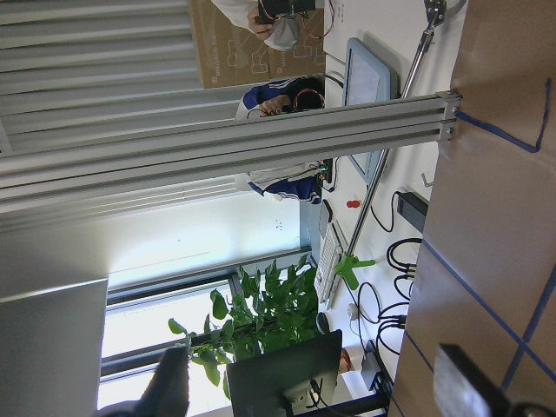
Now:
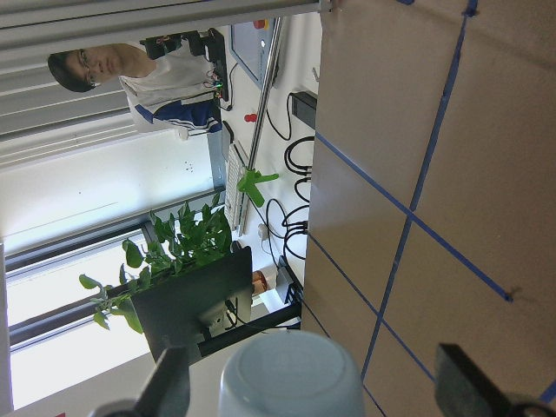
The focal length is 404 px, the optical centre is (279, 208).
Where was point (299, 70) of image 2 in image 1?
[407, 172]
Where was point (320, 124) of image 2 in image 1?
[429, 233]
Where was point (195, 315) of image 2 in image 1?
[280, 390]
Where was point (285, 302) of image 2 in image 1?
[370, 389]
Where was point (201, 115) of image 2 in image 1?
[305, 190]
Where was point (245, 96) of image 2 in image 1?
[349, 183]
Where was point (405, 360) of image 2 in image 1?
out of view
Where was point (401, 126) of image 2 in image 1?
[518, 258]
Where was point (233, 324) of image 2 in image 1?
[314, 403]
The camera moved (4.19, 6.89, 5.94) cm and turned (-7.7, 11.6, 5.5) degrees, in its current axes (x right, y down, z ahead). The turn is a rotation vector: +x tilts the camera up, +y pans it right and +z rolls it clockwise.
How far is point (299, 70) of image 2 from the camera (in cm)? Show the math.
Match in image 1: (407, 172)
Lens distortion: small
Without the rotation = (407, 172) rotated by (7.7, -11.6, -5.5) degrees = (317, 111)
Disparity in y = 111 − 70 = 41 px
Pixels from centre = 111 − 208 = -97 px
Depth = (focal length × move down − pixels from centre × move ahead) / disparity = (404 × 6.89 − (-97) × 5.94) / 41 = (2783.56 − (-576.18)) / 41 = 3359.74 / 41 = 81.9 cm
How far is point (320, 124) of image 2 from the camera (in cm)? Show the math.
Match in image 1: (429, 233)
Lens distortion: small
Without the rotation = (429, 233) rotated by (7.7, -11.6, -5.5) degrees = (341, 169)
Disparity in y = 169 − 124 = 45 px
Pixels from centre = 169 − 208 = -39 px
Depth = (focal length × move down − pixels from centre × move ahead) / disparity = (404 × 6.89 − (-39) × 5.94) / 45 = (2783.56 − (-231.66)) / 45 = 3015.22 / 45 = 67.0 cm
